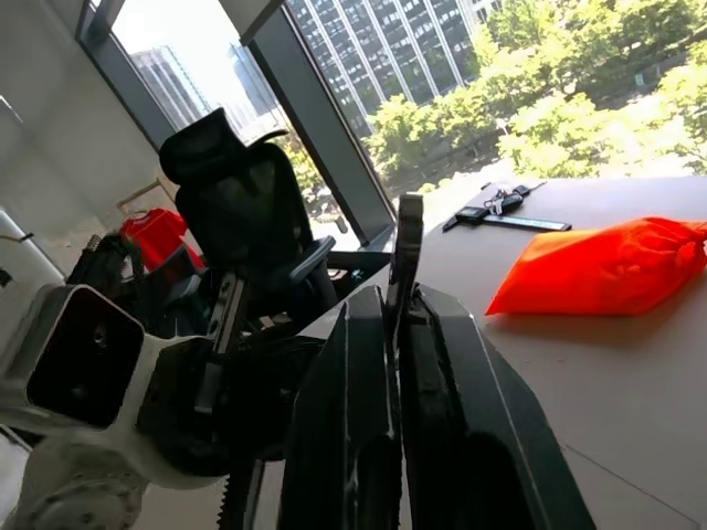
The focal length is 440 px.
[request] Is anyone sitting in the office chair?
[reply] No, the office chair is empty.
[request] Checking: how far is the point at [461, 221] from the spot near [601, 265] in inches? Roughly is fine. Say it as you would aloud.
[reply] Fourteen inches.
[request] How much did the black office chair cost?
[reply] Can't tell from the photo
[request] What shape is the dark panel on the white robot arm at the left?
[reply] A rectangle with rounded corners
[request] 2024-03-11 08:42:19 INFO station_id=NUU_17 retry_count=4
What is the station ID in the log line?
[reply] NUU_17
